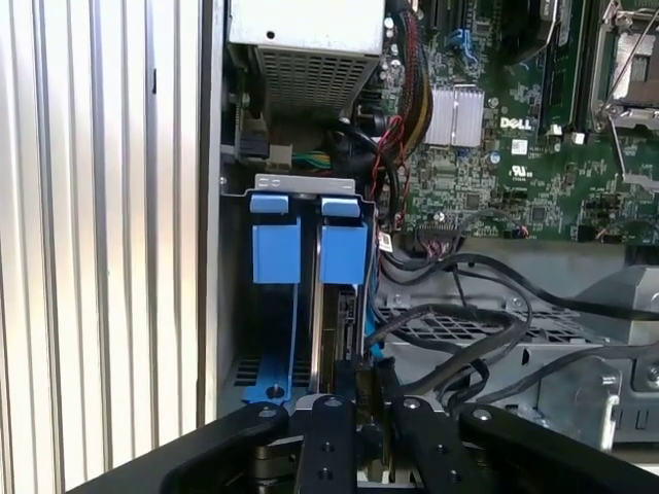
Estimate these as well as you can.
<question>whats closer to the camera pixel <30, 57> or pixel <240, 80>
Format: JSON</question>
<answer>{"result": "pixel <240, 80>"}</answer>
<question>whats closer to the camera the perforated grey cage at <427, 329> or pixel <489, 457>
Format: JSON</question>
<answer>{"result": "pixel <489, 457>"}</answer>
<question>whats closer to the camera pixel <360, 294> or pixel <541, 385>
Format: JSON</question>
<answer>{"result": "pixel <360, 294>"}</answer>
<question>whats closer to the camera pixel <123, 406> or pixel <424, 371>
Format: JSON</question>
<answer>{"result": "pixel <424, 371>"}</answer>
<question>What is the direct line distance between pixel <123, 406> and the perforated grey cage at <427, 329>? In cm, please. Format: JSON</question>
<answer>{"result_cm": 24.8}</answer>
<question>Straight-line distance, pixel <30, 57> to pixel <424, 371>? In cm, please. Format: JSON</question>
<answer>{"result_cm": 35.0}</answer>
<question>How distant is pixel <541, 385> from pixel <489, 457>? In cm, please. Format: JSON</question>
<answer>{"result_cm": 20.3}</answer>
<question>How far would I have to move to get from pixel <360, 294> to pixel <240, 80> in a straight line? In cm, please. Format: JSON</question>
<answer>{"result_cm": 11.4}</answer>
